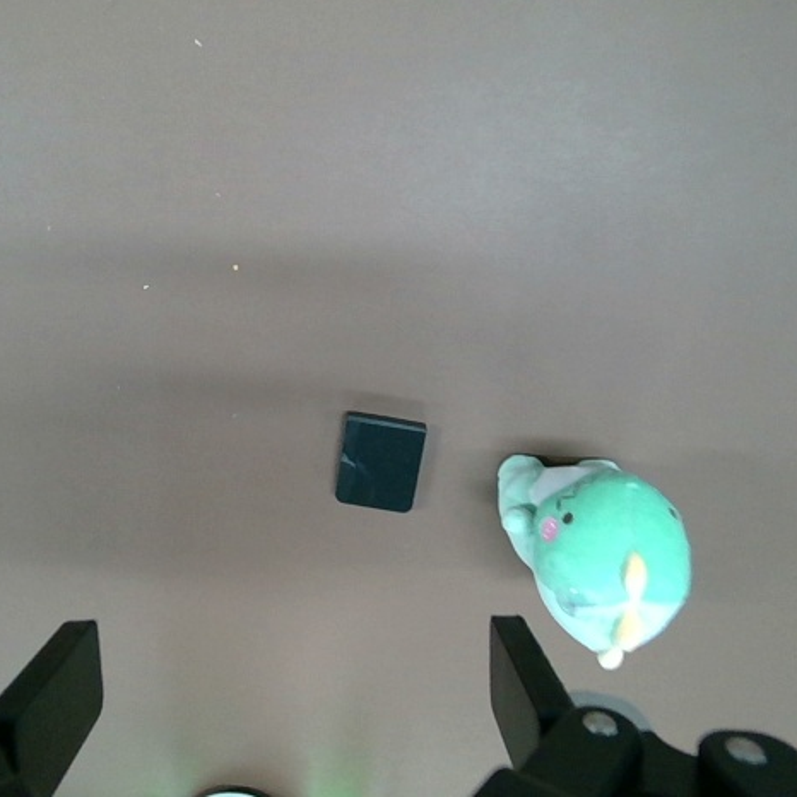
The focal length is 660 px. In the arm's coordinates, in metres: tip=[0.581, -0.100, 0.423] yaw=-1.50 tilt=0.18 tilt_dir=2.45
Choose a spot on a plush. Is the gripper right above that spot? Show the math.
Plush: pixel (599, 536)
Spot straight below the gripper: (384, 338)
Error right in the picture ~ 0.147 m
Error up in the picture ~ -0.100 m
Picture right, in the arm's axes = (cos(yaw), sin(yaw)) = (cos(-1.50), sin(-1.50)) = (0.071, -0.997)
Picture up, in the arm's axes = (-sin(yaw), cos(yaw)) = (0.997, 0.071)
Move = error right * picture right + error up * picture up = 0.147 * (0.071, -0.997) + (-0.100) * (0.997, 0.071) = (-0.089, -0.154) m
New position = tip + move = (0.581, -0.100) + (-0.089, -0.154) = (0.492, -0.254) m
Distance to move = sqrt((-0.089)**2 + (-0.154)**2) = 0.178 m
Lined up (within 0.02 m)? 0.178 >= 0.02, so no
